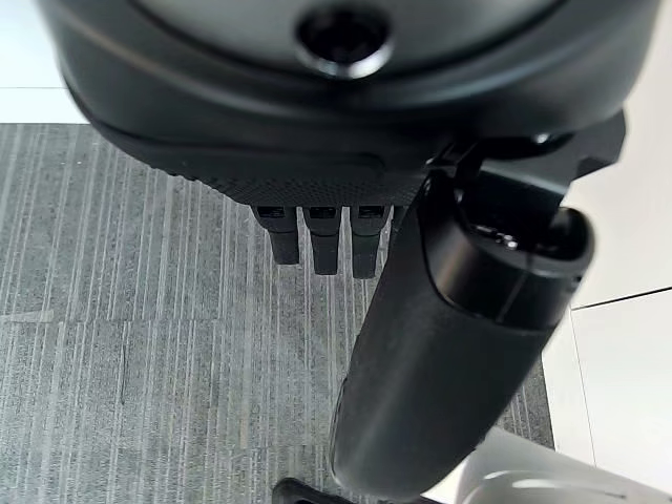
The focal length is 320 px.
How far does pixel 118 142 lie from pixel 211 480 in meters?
0.644

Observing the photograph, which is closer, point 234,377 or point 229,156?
point 229,156

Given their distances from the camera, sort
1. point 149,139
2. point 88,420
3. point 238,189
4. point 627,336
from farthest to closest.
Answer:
point 88,420 > point 627,336 > point 238,189 > point 149,139

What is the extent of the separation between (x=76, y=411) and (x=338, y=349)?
463 millimetres

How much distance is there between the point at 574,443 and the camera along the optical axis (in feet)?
1.742

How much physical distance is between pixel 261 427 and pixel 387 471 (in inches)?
21.45

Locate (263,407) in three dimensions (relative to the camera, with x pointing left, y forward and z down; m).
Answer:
(0.156, 0.562, 0.253)

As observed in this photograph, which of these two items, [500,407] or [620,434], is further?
[620,434]

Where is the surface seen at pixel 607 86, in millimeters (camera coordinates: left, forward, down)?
(-39, 47, -27)

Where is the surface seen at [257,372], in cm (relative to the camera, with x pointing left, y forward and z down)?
(16.8, 57.3, 19.4)

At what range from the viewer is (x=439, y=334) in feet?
0.202

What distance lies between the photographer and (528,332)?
0.189 feet

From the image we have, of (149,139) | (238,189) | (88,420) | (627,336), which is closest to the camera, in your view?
(149,139)

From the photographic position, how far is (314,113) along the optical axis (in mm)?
51

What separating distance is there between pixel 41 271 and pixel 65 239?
7.0cm

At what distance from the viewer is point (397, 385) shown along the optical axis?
7.2 centimetres

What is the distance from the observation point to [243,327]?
584 millimetres

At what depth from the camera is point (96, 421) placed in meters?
0.543

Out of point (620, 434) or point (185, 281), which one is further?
point (185, 281)

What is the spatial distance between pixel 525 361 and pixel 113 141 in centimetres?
9.0

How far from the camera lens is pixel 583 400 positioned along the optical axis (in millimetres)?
518

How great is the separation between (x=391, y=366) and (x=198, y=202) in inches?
25.38

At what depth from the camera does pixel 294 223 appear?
0.136 meters
